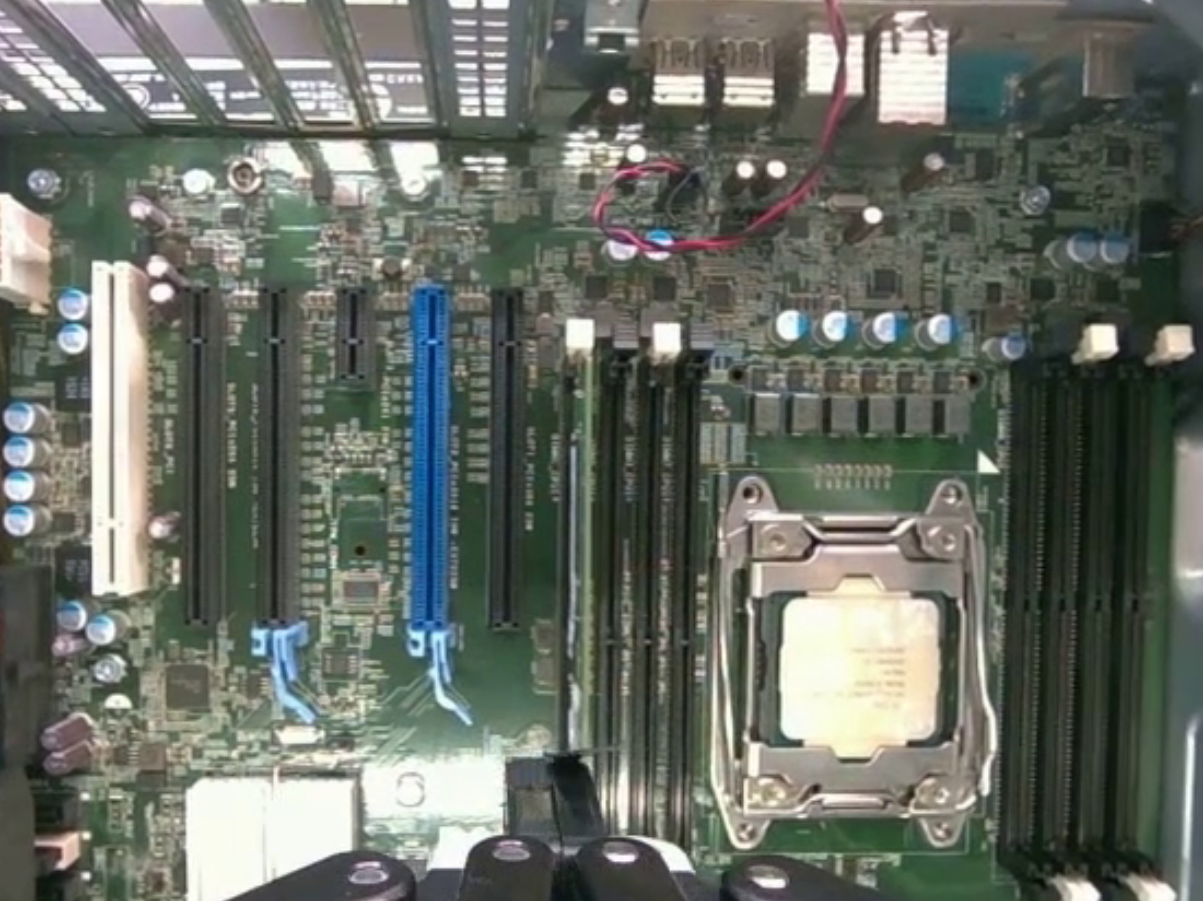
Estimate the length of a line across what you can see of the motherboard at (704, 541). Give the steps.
True size ≈ 31.0 cm
Edges: (16, 534), (1153, 547)
Apparent size = √((1153 − 16)² + (547 − 534)²) = 1137 px
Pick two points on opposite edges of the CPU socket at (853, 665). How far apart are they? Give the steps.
True size ≈ 8.3 cm
Edges: (853, 515), (853, 816)
Apparent size = 816 − 515 = 301 px
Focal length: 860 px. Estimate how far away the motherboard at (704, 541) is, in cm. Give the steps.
Distance = focal length × true size / apparent size = 860 × 31.0 / 1137 = 23.4 cm
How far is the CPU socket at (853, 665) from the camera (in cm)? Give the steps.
Distance = focal length × true size / apparent size = 860 × 8.3 / 301 = 23.7 cm
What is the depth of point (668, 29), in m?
0.21
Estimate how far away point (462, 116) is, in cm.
22.0
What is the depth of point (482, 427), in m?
0.23
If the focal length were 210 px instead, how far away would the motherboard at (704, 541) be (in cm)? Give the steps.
Distance = focal length × true size / apparent size = 210 × 31.0 / 1137 = 5.7 cm
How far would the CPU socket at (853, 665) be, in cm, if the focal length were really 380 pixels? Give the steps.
Distance = focal length × true size / apparent size = 380 × 8.3 / 301 = 10.5 cm
